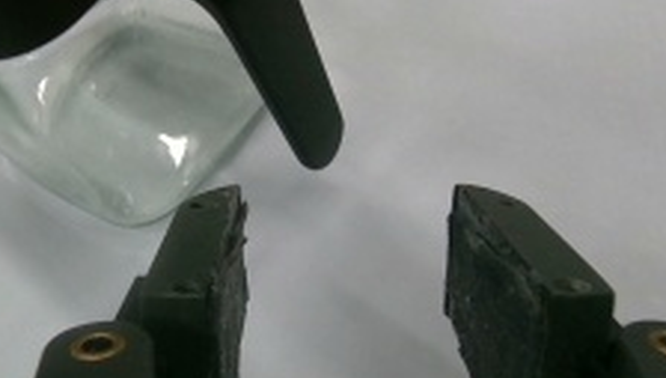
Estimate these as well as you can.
(1) which is nearer, the point at column 99, row 337 or the point at column 185, row 144
Reply in plain English.
Solution: When the point at column 99, row 337 and the point at column 185, row 144 are compared by distance to the camera, the closer is the point at column 99, row 337.
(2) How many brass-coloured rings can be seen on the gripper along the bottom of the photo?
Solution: There are two, one on each side, with the right one partly cut off.
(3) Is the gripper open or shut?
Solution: The gripper is open, with nothing held in it.
(4) distance camera the spot at column 99, row 132
Use centimetres. Reply in plain English.
Solution: The distance from the camera to the spot at column 99, row 132 comes out to 19.1 cm.
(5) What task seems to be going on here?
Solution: handling a clear glass object
